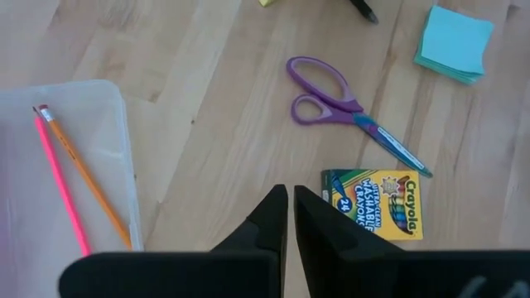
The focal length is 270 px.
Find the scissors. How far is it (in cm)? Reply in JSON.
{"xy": [341, 110], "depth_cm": 30.3}
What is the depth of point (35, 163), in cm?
27.0
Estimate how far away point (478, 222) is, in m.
0.309
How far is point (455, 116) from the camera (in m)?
0.324
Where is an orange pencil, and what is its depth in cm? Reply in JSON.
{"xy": [60, 133], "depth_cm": 27.2}
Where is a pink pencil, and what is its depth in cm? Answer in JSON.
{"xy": [39, 122], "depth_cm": 27.3}
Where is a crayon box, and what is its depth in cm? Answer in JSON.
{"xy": [374, 194], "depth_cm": 27.5}
